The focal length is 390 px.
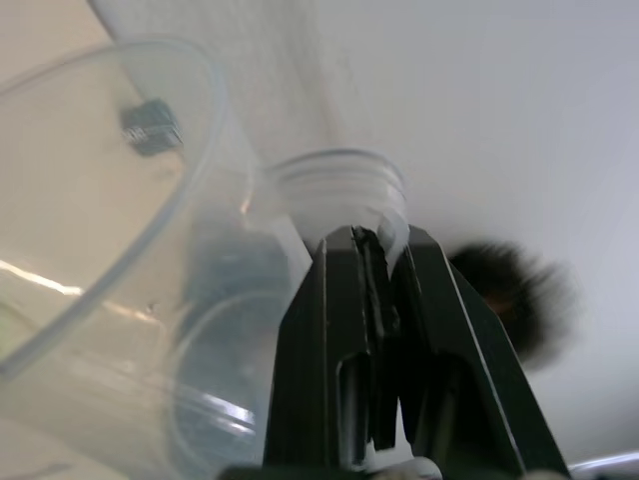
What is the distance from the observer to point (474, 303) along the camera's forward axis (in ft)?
0.22

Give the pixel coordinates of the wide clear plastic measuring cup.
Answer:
[129, 300]

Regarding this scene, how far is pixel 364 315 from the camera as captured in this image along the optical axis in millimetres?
62

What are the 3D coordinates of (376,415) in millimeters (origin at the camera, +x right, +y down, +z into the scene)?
(10, 31, 67)

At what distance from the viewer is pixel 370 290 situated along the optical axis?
0.07m

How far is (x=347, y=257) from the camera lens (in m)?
0.07

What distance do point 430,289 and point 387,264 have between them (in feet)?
0.04

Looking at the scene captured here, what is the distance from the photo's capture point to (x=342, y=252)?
7.3 centimetres

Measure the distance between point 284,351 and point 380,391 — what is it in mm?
18

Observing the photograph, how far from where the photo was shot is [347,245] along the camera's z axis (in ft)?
0.25

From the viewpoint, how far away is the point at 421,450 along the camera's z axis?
0.219 feet

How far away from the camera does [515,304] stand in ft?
2.73

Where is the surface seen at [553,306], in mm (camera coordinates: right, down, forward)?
(509, 150, 840)
